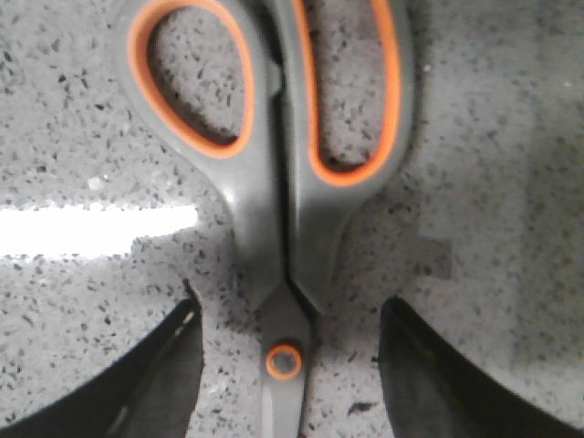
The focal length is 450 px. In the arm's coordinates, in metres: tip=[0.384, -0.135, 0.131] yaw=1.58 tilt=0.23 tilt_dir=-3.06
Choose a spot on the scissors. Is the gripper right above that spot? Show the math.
Scissors: pixel (290, 213)
Spot straight below the gripper: (298, 309)
Offset right in the picture ≈ -0.002 m
Offset up in the picture ≈ 0.029 m
Picture right, in the arm's axes = (cos(yaw), sin(yaw)) = (cos(1.58), sin(1.58)) = (-0.009, 1.000)
Picture up, in the arm's axes = (-sin(yaw), cos(yaw)) = (-1.000, -0.009)
Move = offset right * picture right + offset up * picture up = -0.002 * (-0.009, 1.000) + 0.029 * (-1.000, -0.009) = (-0.029, -0.002) m
New position = tip + move = (0.384, -0.135) + (-0.029, -0.002) = (0.355, -0.137) m
Length of the move = sqrt((-0.029)^2 + (-0.002)^2) = 0.029 m
Lined up (within 0.02 m)? 0.029 >= 0.02, so no
